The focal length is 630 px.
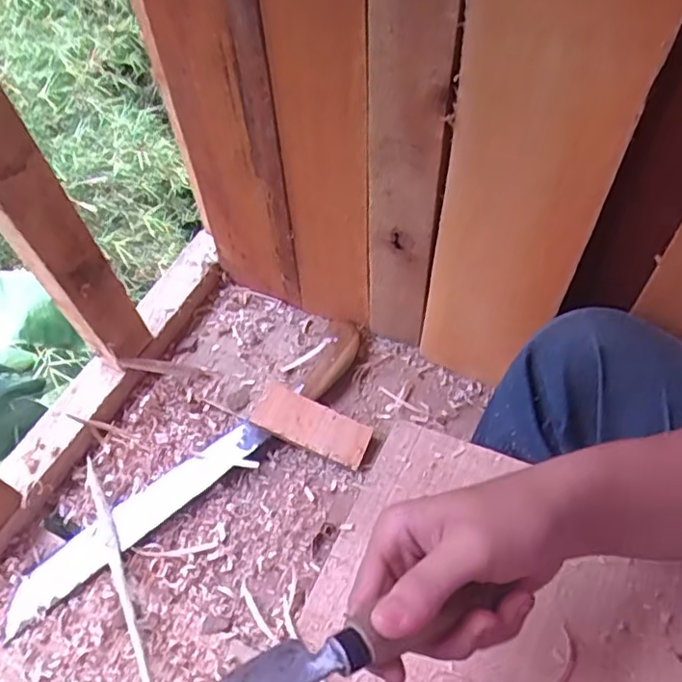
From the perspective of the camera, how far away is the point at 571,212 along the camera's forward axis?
43.5cm

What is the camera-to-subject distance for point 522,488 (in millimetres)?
303

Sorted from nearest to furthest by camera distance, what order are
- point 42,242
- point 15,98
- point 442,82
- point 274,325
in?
1. point 442,82
2. point 42,242
3. point 274,325
4. point 15,98

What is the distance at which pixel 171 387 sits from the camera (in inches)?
27.04

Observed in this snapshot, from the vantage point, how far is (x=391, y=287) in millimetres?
612

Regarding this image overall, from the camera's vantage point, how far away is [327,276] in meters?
0.661

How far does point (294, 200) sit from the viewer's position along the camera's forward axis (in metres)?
0.594

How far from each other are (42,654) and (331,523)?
0.276 m

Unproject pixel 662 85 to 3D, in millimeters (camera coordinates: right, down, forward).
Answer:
(173, -138, 338)

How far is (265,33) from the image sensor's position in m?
0.454

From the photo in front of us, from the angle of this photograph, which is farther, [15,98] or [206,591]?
[15,98]

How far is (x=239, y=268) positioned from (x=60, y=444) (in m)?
0.269

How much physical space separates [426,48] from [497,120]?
8.9cm

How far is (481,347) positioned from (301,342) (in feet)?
0.704

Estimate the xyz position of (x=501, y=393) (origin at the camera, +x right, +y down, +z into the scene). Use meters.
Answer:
(0.123, 0.040, 0.480)

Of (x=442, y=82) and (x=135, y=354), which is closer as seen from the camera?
(x=442, y=82)

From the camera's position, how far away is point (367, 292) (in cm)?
65.1

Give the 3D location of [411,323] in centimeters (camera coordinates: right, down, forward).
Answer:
(7.3, -1.8, 64.5)

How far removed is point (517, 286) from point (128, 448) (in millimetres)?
421

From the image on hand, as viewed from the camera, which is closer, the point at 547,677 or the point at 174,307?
the point at 547,677

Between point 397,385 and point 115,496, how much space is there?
308 millimetres

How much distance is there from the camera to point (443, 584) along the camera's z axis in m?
0.260

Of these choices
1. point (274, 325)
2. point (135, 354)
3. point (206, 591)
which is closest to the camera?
point (206, 591)
